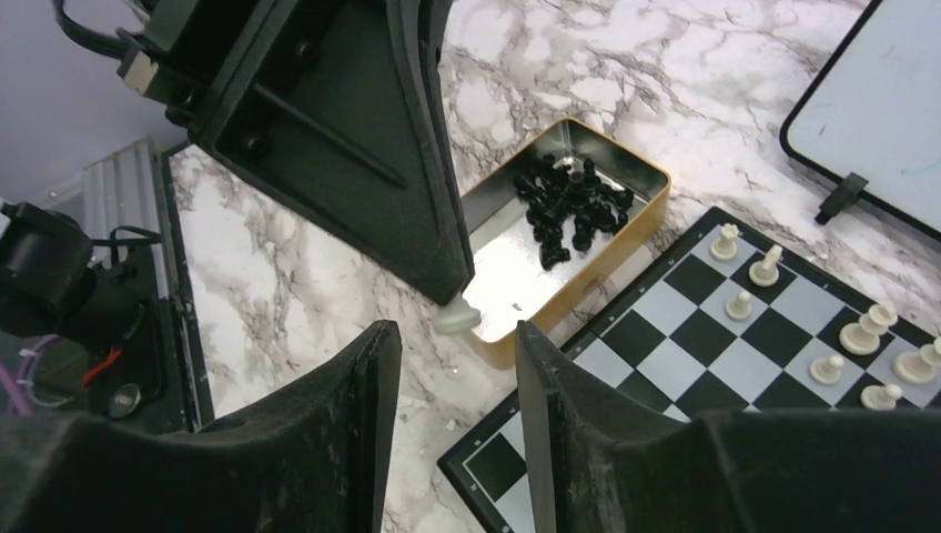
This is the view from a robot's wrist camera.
how far in front of the tool tip is the board @ (669, 345), along the approach
Answer: ~8.9 centimetres
Which direction and how far sideways to align the fingertips with the board @ (669, 345)?
Answer: Right 13.9 centimetres
